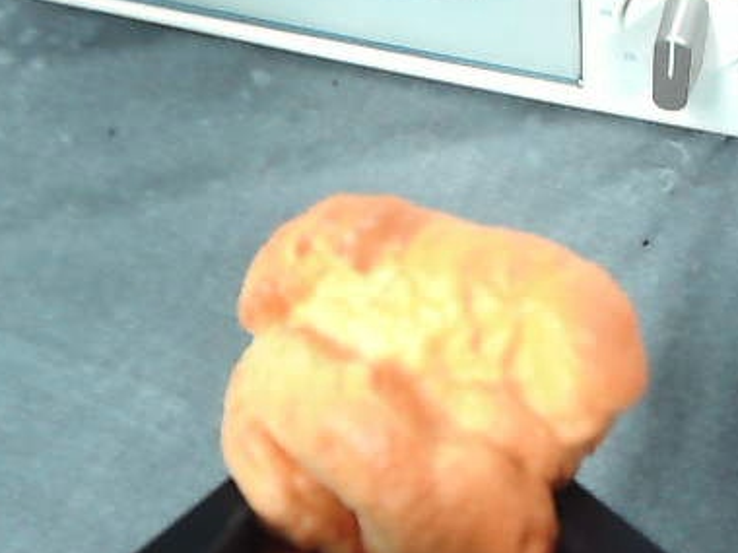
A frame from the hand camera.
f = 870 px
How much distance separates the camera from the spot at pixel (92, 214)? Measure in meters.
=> 0.369
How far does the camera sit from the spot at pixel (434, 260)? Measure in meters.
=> 0.119
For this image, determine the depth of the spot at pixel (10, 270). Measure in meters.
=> 0.367
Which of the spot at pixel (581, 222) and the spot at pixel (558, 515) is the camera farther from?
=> spot at pixel (581, 222)
